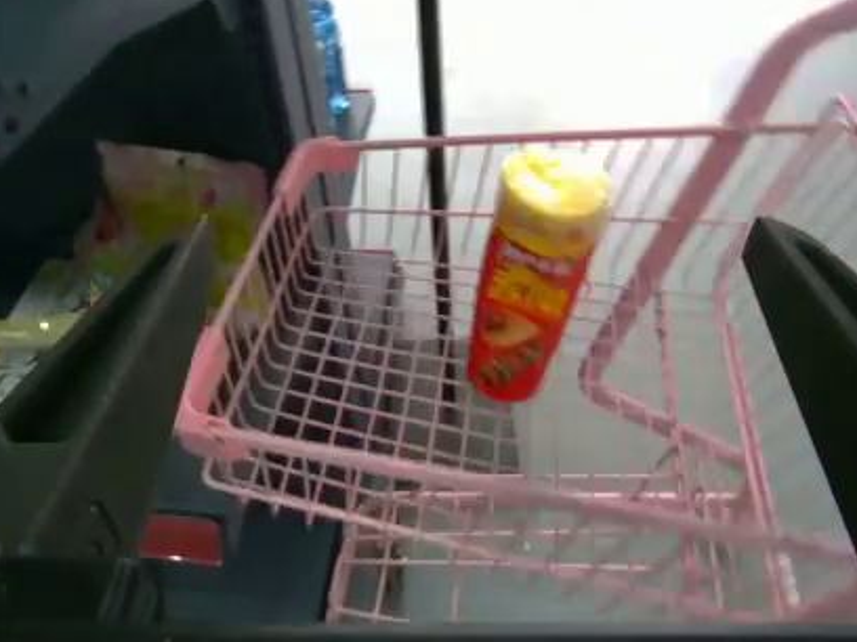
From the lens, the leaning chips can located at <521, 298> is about 18.4 inches away.
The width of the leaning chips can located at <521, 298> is 2.6 inches.
